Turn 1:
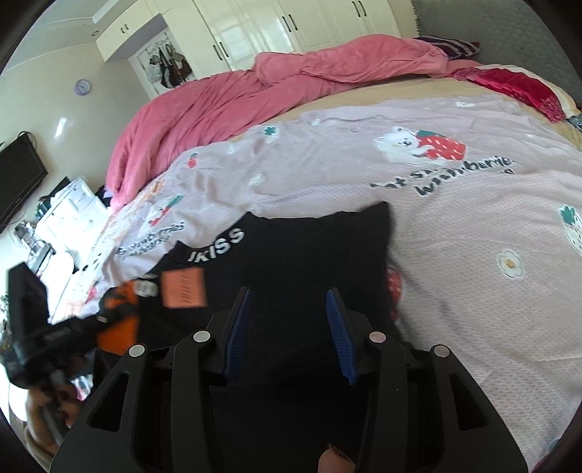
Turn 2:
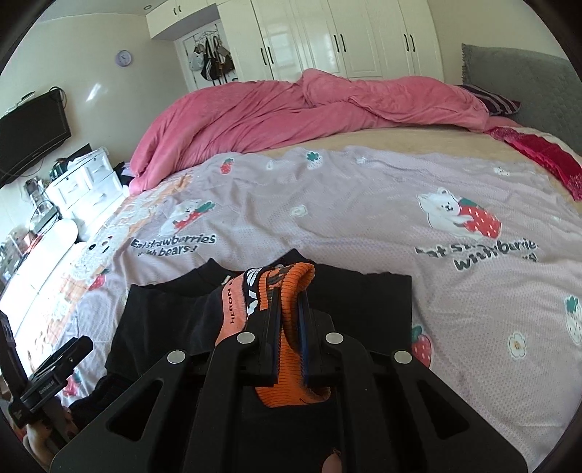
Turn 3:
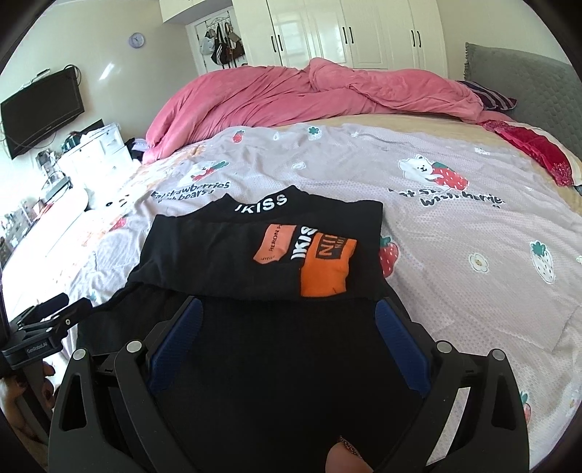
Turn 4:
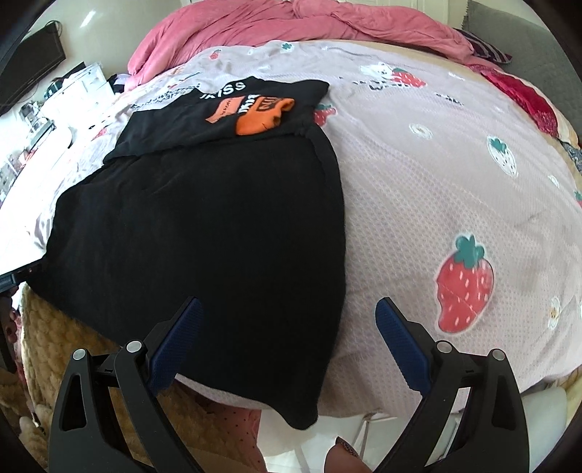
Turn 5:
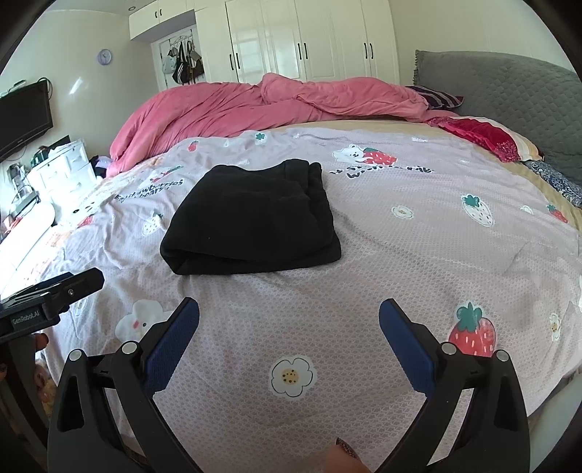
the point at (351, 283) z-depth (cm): 20
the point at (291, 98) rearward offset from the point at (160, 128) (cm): 15
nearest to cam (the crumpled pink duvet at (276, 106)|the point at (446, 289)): point at (446, 289)
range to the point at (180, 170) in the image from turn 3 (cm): 64
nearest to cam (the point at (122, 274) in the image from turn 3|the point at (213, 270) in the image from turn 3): point at (213, 270) in the image from turn 3
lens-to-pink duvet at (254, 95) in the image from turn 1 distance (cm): 83
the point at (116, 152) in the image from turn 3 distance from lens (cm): 127
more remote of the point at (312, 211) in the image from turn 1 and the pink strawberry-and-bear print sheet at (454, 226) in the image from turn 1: point at (312, 211) in the image from turn 1
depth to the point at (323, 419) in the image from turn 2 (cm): 14
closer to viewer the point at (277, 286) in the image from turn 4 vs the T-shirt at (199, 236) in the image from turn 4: point at (277, 286) in the image from turn 4
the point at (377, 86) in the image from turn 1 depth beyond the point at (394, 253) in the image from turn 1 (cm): 52
